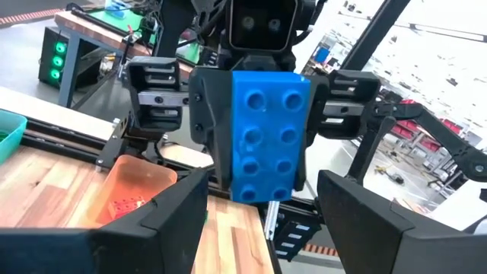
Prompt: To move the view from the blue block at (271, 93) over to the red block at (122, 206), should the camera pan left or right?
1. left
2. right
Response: 1

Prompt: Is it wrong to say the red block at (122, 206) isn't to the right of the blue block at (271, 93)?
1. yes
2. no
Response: 2

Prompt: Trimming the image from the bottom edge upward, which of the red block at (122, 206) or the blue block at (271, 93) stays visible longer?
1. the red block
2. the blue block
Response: 2

